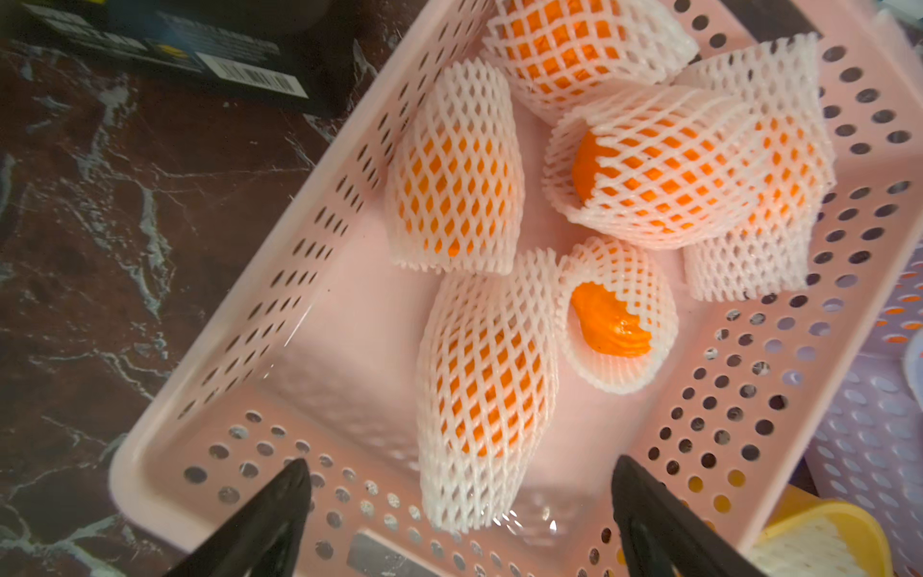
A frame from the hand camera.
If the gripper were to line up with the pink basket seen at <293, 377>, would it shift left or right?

left

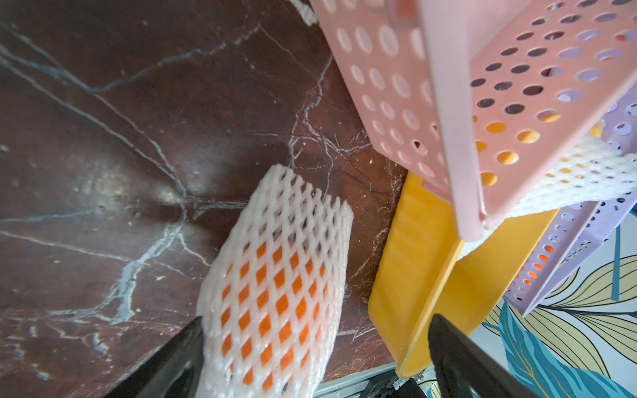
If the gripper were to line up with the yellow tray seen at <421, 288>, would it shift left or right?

right

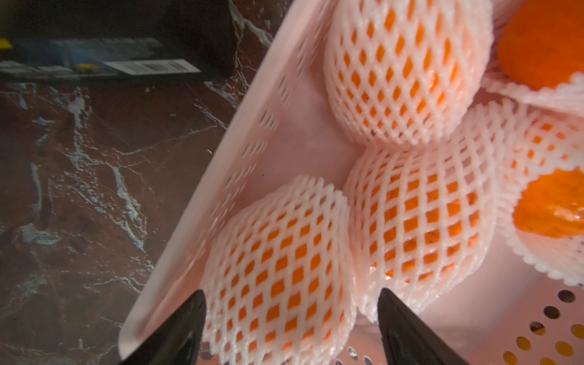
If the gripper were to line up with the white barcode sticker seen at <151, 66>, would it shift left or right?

left

